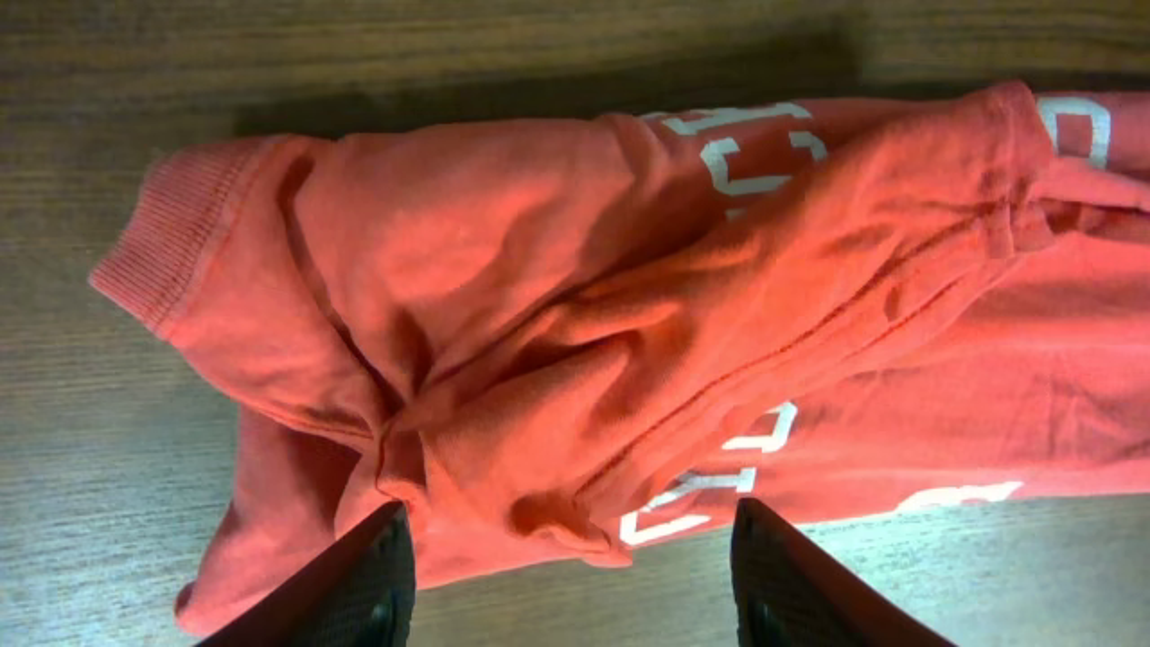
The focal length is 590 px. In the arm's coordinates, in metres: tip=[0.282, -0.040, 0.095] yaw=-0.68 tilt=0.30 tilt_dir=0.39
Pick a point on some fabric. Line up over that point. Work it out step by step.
Fabric: pixel (557, 329)
Where the gripper would land: (539, 411)
Error right in the image: about 0.006 m
Error up in the image: about 0.020 m
Image right, in the arm's axes = (cos(yaw), sin(yaw)) = (cos(-0.68), sin(-0.68)) = (0.778, -0.629)
Image up, in the arm's axes = (-sin(yaw), cos(yaw)) = (0.629, 0.778)
Move = error right * image right + error up * image up = 0.006 * (0.778, -0.629) + 0.020 * (0.629, 0.778) = (0.017, 0.012) m
Goal = tip + move = (0.282, -0.040) + (0.017, 0.012) = (0.299, -0.028) m
Distance to move = sqrt(0.017^2 + 0.012^2) = 0.021 m
Lined up before the move (within 0.02 m)? 0.021 >= 0.02, so no
